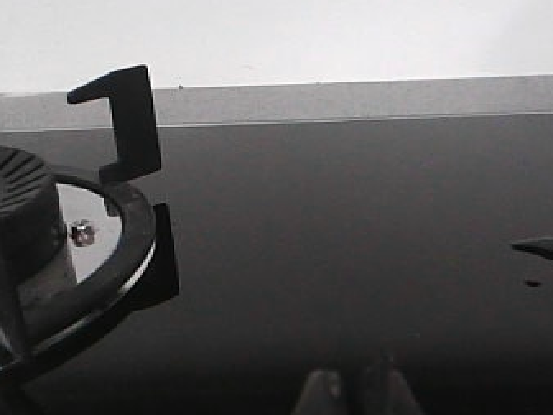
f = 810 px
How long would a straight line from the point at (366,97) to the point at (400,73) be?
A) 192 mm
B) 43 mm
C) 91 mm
B) 43 mm
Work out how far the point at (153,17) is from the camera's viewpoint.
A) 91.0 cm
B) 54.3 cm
B) 54.3 cm
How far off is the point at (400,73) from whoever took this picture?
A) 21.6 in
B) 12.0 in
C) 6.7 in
A) 21.6 in
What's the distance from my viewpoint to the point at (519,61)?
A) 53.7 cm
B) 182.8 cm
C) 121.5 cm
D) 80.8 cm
A) 53.7 cm
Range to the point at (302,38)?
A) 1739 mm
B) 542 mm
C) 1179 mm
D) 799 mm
B) 542 mm
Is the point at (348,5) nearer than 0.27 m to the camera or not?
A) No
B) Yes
A) No
